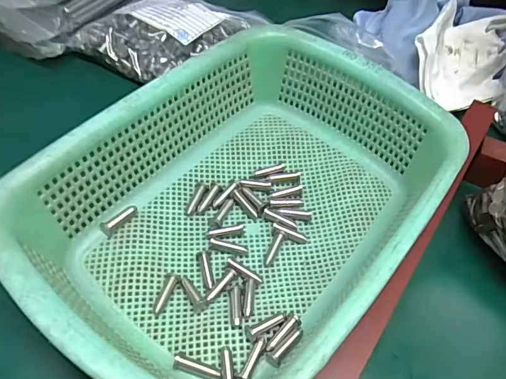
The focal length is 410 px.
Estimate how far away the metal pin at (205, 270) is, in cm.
30.9
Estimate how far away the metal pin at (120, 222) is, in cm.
31.6
